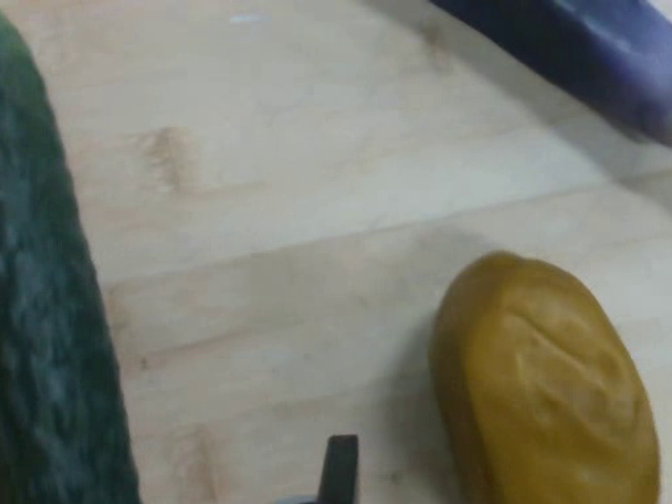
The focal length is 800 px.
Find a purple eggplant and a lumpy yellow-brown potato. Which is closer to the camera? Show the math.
Purple eggplant: pixel (609, 60), depth ~ 26.6 cm
Lumpy yellow-brown potato: pixel (549, 410), depth ~ 20.6 cm
Depths: 20.6 < 26.6
Answer: lumpy yellow-brown potato
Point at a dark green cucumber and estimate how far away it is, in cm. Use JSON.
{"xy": [42, 370], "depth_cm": 20.6}
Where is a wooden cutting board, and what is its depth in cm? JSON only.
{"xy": [280, 224], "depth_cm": 27.1}
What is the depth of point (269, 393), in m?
0.26
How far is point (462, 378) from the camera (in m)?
0.21
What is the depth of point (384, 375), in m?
0.26
